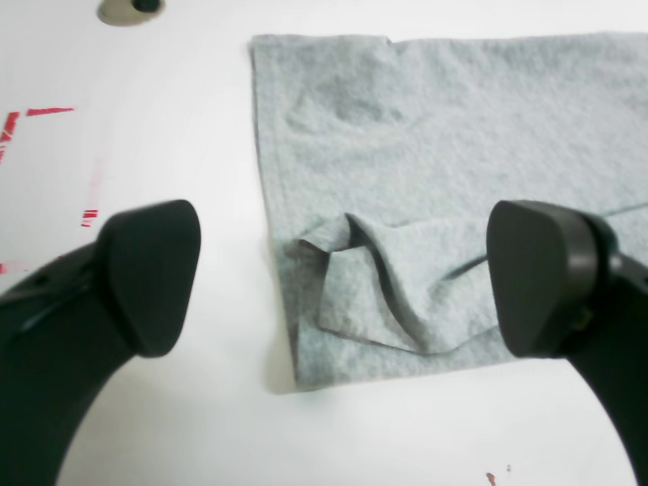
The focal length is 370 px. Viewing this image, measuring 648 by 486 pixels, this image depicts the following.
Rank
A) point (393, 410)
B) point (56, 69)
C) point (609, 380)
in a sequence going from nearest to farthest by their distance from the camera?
point (609, 380)
point (393, 410)
point (56, 69)

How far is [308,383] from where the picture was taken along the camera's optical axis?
0.197 metres

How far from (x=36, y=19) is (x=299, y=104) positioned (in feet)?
1.045

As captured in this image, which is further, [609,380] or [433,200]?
[433,200]

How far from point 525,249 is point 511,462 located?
152 mm

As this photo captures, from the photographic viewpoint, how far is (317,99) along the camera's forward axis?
1.044 ft

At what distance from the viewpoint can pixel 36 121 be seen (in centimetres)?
32.4

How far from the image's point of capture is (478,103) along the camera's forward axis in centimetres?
31.0

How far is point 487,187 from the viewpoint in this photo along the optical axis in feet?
0.866

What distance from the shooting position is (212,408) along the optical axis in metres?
0.197

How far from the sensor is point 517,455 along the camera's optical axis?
0.174 m

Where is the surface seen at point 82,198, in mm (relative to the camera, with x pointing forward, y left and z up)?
(277, 172, 32)

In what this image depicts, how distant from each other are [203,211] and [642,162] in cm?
34.3

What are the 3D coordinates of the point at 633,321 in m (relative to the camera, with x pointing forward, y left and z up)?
(0.058, -0.053, -0.013)

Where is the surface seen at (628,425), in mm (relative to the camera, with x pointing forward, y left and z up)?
(60, -54, -32)

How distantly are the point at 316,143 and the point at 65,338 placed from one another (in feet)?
0.816

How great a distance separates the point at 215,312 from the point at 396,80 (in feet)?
0.781

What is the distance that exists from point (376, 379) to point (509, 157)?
0.663ft

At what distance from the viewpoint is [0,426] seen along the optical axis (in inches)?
2.19

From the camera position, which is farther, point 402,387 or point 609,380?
point 402,387

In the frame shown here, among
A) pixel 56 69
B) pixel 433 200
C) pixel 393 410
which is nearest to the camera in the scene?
pixel 393 410

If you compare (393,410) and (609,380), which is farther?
(393,410)

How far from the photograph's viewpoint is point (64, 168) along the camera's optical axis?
293 mm
